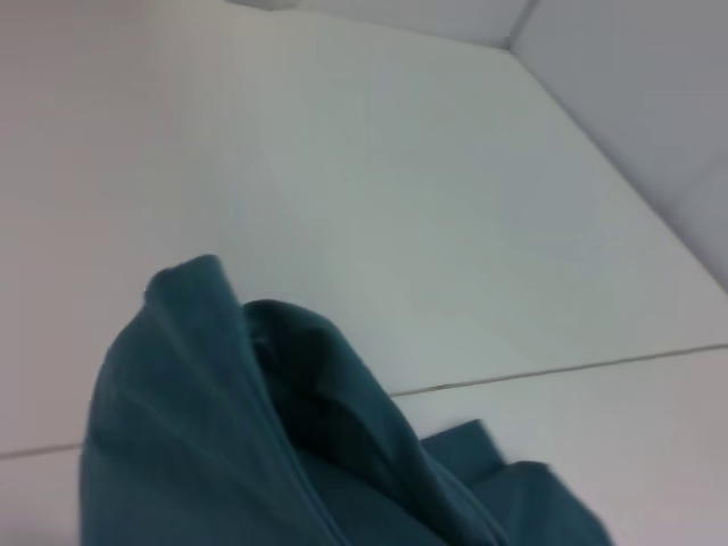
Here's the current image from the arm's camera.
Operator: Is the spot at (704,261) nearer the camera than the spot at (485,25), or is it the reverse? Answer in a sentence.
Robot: Of the spot at (704,261) and the spot at (485,25), the camera is closer to the spot at (704,261).
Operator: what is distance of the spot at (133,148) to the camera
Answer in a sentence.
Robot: The distance between the lens and the spot at (133,148) is 0.585 meters.
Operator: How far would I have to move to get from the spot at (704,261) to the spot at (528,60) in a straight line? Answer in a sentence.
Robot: The estimated distance from the spot at (528,60) to the spot at (704,261) is 0.403 meters.
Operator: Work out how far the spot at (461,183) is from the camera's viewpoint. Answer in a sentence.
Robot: The camera sees the spot at (461,183) at a depth of 0.750 meters.
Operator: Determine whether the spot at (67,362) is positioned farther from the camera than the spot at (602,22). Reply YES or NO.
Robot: NO
